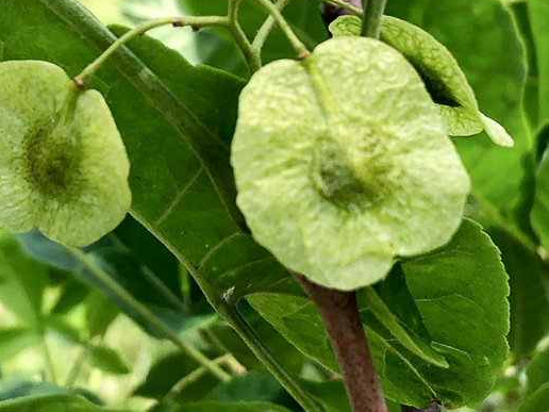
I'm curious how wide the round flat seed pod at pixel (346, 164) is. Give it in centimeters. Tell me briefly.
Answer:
1.8 cm or so.
